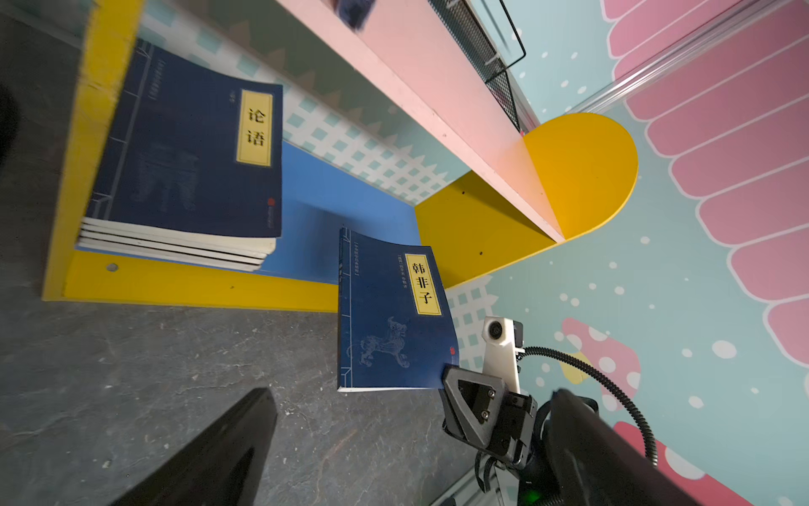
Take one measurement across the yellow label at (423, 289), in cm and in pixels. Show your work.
True size ≈ 7.8 cm
Opposite edges: (416, 254), (429, 314)
Size in pixels = sqrt((429 - 416)^2 + (314 - 254)^2) = 61 px
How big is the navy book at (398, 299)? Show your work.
True size ≈ 16.2 cm
Opposite edges: (398, 244), (398, 388)
Size in pixels = 388 - 244 = 144 px
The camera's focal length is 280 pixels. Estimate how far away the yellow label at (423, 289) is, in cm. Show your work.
Distance = focal length * true size / size in pixels = 280 * 7.8 / 61 = 35.8 cm
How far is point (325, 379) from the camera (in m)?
0.487
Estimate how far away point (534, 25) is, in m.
0.559
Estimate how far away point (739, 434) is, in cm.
50.0
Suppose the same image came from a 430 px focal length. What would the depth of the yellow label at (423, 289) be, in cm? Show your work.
Distance = focal length * true size / size in pixels = 430 * 7.8 / 61 = 55.0 cm
